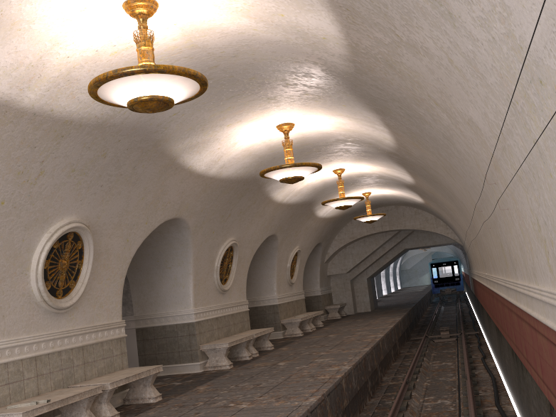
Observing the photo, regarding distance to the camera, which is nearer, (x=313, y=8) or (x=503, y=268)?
(x=313, y=8)

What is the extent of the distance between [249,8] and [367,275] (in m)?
21.6

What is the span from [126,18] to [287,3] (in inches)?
59.9

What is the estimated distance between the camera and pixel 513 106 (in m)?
3.10

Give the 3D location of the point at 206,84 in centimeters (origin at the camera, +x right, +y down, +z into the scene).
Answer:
(-61, -106, 544)

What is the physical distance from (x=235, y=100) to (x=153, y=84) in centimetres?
344

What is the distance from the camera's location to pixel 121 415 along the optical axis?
327 inches

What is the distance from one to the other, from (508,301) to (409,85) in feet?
11.4

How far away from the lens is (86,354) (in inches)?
339

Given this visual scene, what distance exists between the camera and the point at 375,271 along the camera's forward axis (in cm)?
2626

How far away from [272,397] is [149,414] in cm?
162

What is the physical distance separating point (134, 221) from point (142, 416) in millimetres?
2975

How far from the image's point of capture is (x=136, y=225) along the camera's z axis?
9749mm

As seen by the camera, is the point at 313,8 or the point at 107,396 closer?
the point at 313,8

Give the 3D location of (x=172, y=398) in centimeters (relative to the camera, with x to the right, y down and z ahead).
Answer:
(-156, 282, 924)

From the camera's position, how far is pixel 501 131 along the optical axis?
376cm

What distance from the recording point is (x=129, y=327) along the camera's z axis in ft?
41.3

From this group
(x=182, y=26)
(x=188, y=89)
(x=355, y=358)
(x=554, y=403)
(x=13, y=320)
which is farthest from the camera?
(x=355, y=358)

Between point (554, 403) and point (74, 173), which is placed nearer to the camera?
point (554, 403)

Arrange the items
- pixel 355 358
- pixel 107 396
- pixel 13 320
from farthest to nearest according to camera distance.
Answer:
pixel 355 358 > pixel 107 396 > pixel 13 320

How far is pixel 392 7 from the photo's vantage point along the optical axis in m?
3.94

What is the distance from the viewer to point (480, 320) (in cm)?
2386

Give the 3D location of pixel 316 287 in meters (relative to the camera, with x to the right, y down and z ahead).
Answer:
(1.45, 3.00, 23.83)
